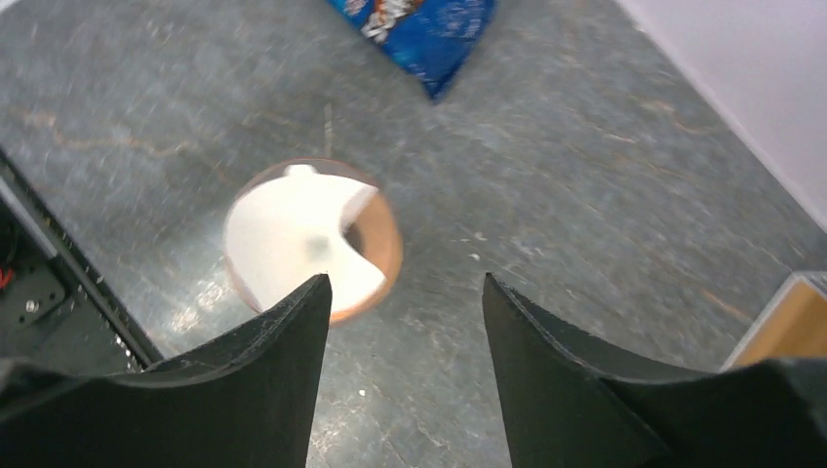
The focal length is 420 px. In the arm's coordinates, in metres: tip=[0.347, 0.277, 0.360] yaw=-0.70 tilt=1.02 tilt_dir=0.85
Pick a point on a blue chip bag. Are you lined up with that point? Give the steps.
Blue chip bag: pixel (426, 31)
Going straight down, the gripper lands at: (401, 289)
Error right in the picture ≈ 0.032 m
Error up in the picture ≈ 0.300 m
Picture right, in the arm's axes = (cos(yaw), sin(yaw)) = (cos(-0.70), sin(-0.70)) = (0.765, -0.644)
Picture up, in the arm's axes = (-sin(yaw), cos(yaw)) = (0.644, 0.765)
Move = error right · picture right + error up · picture up = 0.032 · (0.765, -0.644) + 0.300 · (0.644, 0.765) = (0.218, 0.209) m
Target = tip + move = (0.347, 0.277) + (0.218, 0.209) = (0.565, 0.486) m
Length of the move = √(0.218² + 0.209²) = 0.302 m
Lined up (within 0.02 m)? 0.302 ≥ 0.02, so no
